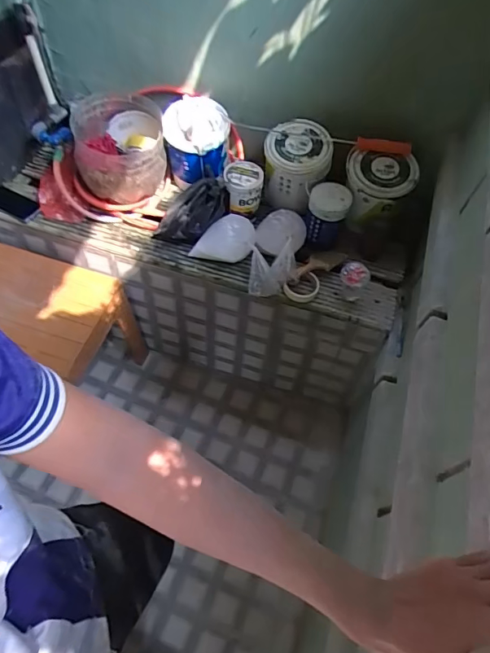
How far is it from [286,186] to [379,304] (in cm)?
41.3

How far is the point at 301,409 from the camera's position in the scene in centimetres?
163.1

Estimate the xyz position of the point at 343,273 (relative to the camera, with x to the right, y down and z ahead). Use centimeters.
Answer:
(25.7, -13.8, 120.4)

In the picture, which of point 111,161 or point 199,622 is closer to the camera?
point 111,161

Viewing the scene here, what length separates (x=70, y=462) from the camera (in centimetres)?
38.9

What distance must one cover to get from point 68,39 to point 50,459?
4.317 feet

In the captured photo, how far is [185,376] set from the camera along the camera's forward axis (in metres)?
1.708

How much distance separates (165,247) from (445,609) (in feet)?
3.553

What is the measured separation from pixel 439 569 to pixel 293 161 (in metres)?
1.037

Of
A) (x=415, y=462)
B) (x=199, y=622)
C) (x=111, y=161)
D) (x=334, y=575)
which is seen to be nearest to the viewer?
(x=334, y=575)

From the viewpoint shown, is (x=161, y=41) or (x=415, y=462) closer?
(x=415, y=462)

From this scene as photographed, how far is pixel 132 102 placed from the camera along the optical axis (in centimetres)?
122.3

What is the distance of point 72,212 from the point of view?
4.212ft

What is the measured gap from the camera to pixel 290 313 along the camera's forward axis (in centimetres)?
127.5

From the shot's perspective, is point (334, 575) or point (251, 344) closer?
point (334, 575)

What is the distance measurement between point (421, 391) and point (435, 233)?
40.9 cm

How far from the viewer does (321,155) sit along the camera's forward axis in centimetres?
120.2

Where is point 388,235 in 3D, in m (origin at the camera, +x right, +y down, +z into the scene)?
(0.418, -0.264, 1.348)

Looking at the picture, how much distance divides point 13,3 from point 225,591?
1662 mm

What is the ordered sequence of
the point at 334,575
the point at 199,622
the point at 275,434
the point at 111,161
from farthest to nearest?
the point at 275,434 > the point at 199,622 > the point at 111,161 > the point at 334,575

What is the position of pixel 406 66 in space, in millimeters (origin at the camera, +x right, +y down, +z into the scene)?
(361, -582, 1037)

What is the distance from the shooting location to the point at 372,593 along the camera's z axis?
1.281ft

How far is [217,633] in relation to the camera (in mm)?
1319
